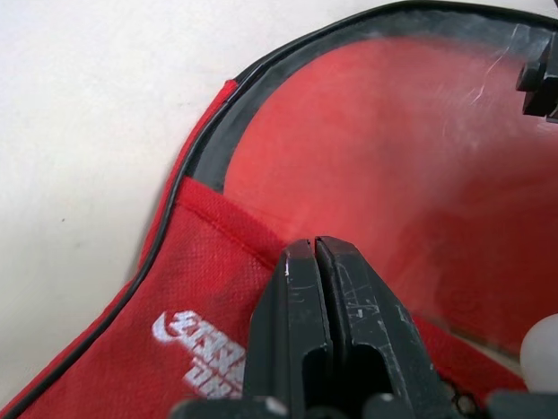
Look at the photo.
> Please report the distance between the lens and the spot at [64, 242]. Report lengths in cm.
approximately 9.9 centimeters
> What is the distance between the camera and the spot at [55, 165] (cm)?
approximately 10.8 centimeters
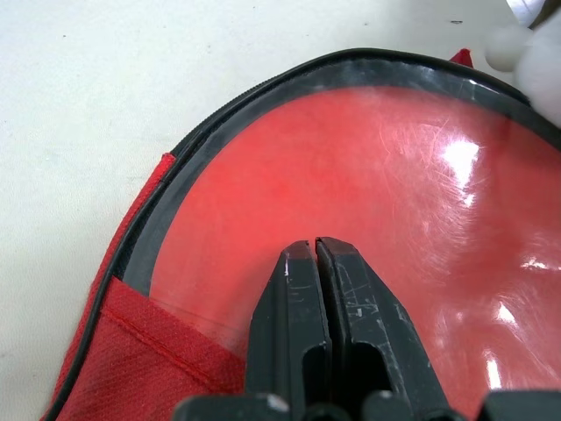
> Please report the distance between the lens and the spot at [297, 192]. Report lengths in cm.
approximately 11.5 centimeters
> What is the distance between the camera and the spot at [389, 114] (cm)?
approximately 13.7 centimeters
